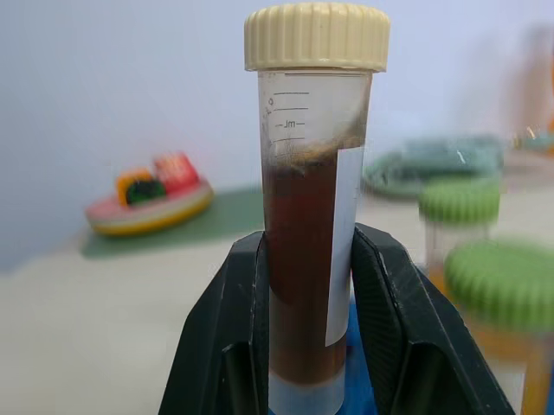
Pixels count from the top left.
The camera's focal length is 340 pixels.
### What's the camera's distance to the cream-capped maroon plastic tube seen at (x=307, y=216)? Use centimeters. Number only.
8.1

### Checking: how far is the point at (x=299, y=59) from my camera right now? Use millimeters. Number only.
69

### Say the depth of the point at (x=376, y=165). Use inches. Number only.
21.9

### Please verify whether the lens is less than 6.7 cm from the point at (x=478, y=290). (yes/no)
no

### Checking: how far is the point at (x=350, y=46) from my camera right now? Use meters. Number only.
0.068

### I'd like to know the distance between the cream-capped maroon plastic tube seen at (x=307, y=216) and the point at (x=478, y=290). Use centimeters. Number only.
5.0

